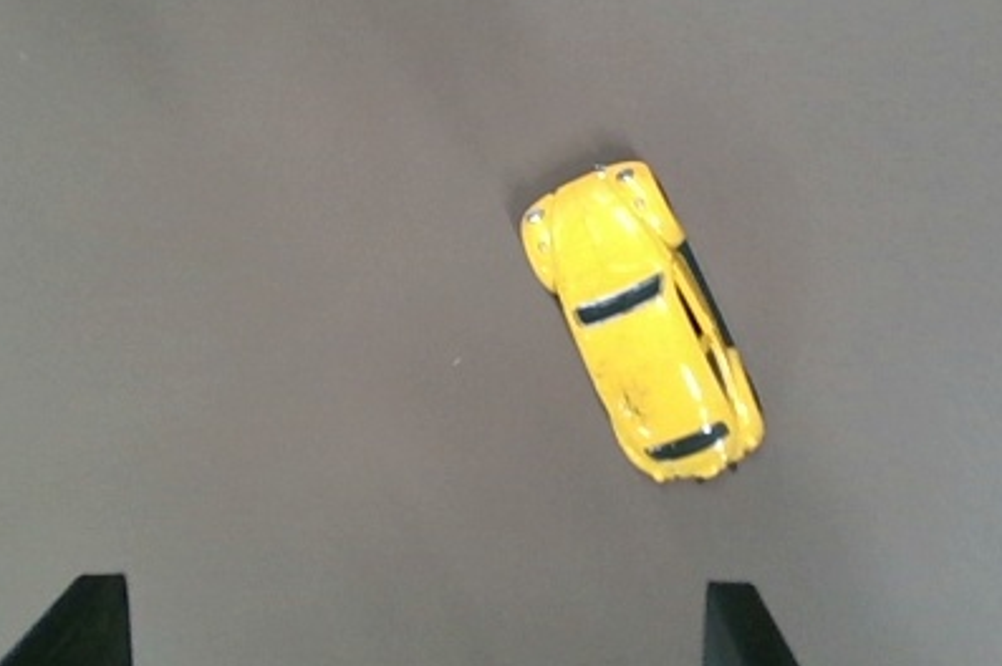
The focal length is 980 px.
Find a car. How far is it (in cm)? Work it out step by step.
Location: (604, 240)
Edges: (573, 179), (719, 472)
Span in the image = sqrt((719 - 573)^2 + (472 - 179)^2) = 327 px
Real span: about 10.2 cm
Depth = focal length * real span / span in the image = 980 * 10.2 / 327 = 30.6 cm
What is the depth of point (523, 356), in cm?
33.5
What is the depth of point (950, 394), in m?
0.307
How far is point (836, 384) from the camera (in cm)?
31.4
